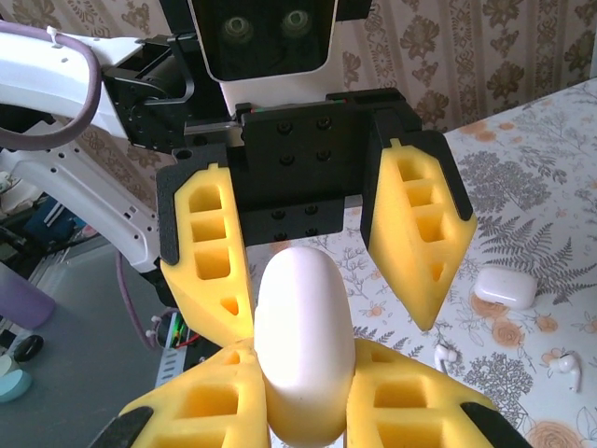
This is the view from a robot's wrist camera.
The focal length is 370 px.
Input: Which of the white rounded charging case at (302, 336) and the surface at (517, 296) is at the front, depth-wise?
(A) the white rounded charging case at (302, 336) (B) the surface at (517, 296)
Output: A
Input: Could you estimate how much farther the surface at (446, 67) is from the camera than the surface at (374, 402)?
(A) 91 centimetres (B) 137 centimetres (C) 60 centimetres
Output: C
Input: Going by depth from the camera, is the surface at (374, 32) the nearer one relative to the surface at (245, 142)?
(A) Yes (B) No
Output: B
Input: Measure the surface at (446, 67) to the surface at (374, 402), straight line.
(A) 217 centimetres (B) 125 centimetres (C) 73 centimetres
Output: C
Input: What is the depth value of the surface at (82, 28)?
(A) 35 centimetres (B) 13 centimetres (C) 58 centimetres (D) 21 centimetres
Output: C
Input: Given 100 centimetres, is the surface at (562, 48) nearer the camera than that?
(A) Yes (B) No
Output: A
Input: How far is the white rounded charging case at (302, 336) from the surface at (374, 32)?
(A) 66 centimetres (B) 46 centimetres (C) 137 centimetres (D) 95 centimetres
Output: A
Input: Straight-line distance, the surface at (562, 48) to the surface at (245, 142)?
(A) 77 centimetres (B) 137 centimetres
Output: A
